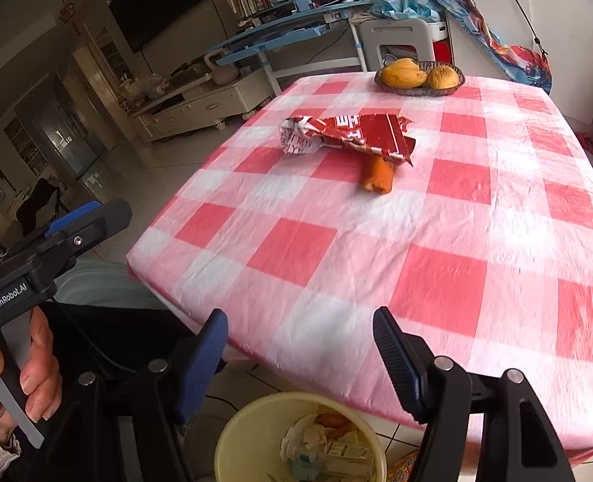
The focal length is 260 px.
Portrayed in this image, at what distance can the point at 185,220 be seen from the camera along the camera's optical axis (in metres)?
0.277

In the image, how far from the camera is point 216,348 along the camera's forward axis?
0.095m

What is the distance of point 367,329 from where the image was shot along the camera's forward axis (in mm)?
140

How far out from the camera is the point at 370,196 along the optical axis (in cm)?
20.9

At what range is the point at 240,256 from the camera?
0.212 metres

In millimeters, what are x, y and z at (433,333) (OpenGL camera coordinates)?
(74, -50, -123)

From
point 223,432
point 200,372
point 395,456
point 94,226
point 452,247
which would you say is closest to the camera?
point 200,372

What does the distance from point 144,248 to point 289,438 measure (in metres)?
0.407

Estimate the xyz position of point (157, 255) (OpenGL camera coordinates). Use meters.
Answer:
(-0.149, -0.015, -0.253)

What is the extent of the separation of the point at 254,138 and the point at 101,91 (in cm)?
391.1

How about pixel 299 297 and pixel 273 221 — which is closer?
pixel 299 297

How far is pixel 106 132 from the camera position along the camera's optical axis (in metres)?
3.164

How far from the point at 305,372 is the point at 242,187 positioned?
8.15 inches

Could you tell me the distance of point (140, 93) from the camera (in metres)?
1.872

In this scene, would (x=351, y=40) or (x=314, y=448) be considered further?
(x=351, y=40)

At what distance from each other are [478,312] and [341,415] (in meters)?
0.416

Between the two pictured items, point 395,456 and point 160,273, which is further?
point 395,456

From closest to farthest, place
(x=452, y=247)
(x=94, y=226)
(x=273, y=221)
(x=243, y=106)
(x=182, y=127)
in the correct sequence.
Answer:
1. (x=94, y=226)
2. (x=452, y=247)
3. (x=273, y=221)
4. (x=243, y=106)
5. (x=182, y=127)

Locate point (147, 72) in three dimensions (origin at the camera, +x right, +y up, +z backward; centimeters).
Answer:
(-150.4, 169.9, -191.7)

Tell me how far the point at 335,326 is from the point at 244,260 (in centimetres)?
9.5

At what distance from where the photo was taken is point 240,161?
12.80 inches

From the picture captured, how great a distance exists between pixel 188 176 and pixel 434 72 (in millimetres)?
1409

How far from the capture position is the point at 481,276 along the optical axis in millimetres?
131
